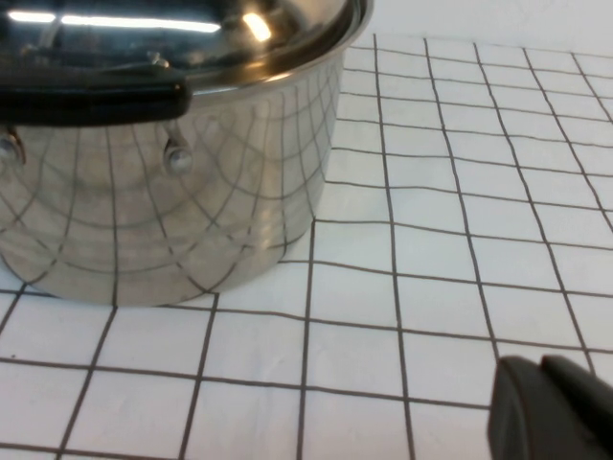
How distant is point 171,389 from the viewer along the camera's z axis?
258 mm

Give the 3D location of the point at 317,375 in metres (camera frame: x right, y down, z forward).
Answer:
(0.008, 0.061, 0.272)

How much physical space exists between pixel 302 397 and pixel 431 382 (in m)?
0.063

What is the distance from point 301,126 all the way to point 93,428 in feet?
0.513

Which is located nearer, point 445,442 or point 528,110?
point 445,442

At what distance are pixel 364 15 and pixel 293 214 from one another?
0.104m

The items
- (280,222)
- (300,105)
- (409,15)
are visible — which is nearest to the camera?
(300,105)

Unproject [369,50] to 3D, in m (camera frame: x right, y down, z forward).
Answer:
(0.062, -0.180, 0.532)

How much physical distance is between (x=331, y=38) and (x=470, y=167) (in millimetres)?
197

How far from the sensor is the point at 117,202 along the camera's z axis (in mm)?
234

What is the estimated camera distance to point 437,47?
1.792 ft

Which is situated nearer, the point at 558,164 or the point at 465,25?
the point at 558,164

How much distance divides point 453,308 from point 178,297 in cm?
14.6

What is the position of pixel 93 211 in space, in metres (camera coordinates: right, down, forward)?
(-0.085, -0.014, 0.237)

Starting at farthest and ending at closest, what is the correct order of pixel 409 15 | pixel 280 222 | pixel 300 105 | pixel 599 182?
pixel 409 15 > pixel 599 182 > pixel 280 222 > pixel 300 105

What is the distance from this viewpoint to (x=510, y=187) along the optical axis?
399mm

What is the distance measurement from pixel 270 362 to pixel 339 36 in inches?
6.01

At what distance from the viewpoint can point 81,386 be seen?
10.04 inches

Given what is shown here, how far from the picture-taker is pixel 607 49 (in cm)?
56.3

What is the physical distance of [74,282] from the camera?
27.5 centimetres

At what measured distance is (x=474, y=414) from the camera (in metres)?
0.265

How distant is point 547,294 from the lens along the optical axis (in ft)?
1.071

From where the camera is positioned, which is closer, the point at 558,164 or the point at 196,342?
the point at 196,342
